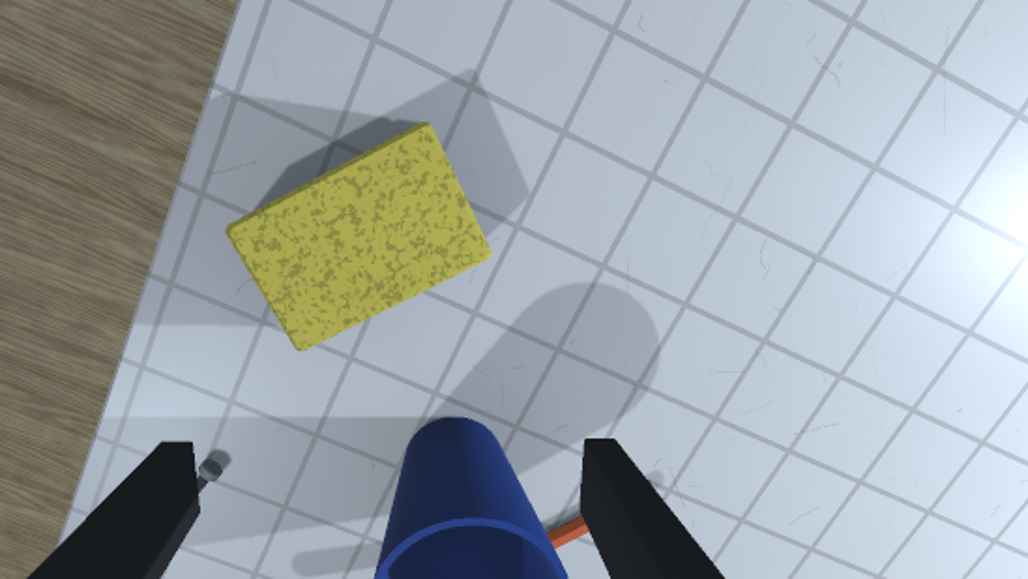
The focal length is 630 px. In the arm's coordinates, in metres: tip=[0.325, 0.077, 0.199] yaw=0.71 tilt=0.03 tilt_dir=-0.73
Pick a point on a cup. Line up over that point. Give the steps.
Cup: at (470, 574)
Going straight down, the gripper lands at: (404, 282)
Offset right in the image: about 0.030 m
Offset up in the image: about -0.132 m
Image right, in the arm's axes = (cos(yaw), sin(yaw)) = (cos(0.71), sin(0.71)) = (0.758, 0.652)
Image up, in the arm's axes = (-sin(yaw), cos(yaw)) = (-0.652, 0.758)
Move = offset right * image right + offset up * image up = 0.030 * (0.758, 0.652) + (-0.132) * (-0.652, 0.758) = (0.109, -0.080) m
Goal = tip + move = (0.325, 0.077) + (0.109, -0.080) = (0.434, -0.003) m
Distance to move = sqrt(0.109^2 + (-0.080)^2) = 0.135 m
Lined up before the move (within 0.02 m)? 0.135 >= 0.02, so no
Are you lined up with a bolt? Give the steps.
Bolt: at (208, 473)
Going straight down, the gripper lands at: (404, 282)
Offset right in the image: about -0.099 m
Offset up in the image: about -0.105 m
Image right, in the arm's axes = (cos(yaw), sin(yaw)) = (cos(0.71), sin(0.71)) = (0.758, 0.652)
Image up, in the arm's axes = (-sin(yaw), cos(yaw)) = (-0.652, 0.758)
Move = offset right * image right + offset up * image up = -0.099 * (0.758, 0.652) + (-0.105) * (-0.652, 0.758) = (-0.007, -0.144) m
Goal = tip + move = (0.325, 0.077) + (-0.007, -0.144) = (0.318, -0.067) m
Distance to move = sqrt((-0.007)^2 + (-0.144)^2) = 0.144 m
Lined up (within 0.02 m)? 0.144 >= 0.02, so no
